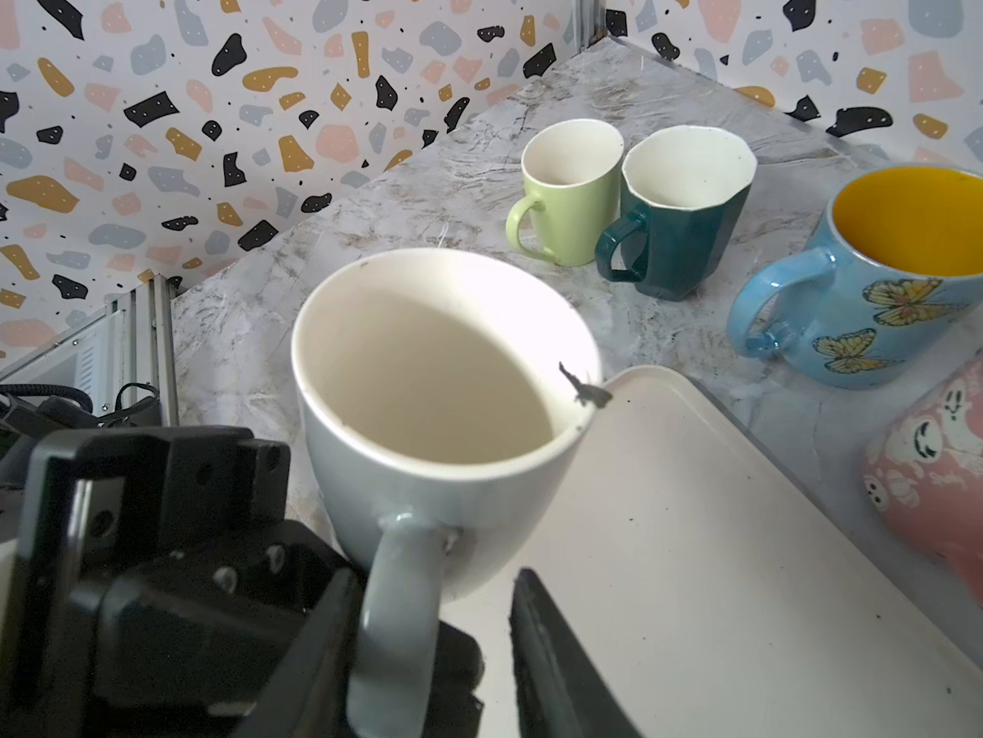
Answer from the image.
Does sliding the pink mug near (951, 465) across to the teal mug near (690, 169) bring it closer to the camera or take it farther from the camera?
A) closer
B) farther
Answer: B) farther
Image-space vertical direction of the pink mug near (951, 465) relative to the teal mug near (690, 169): up or down?
A) down
B) up
Answer: A) down
left or right: which way does the pink mug near (951, 465) go to reach the teal mug near (690, 169)?
A) left
B) right
Answer: A) left
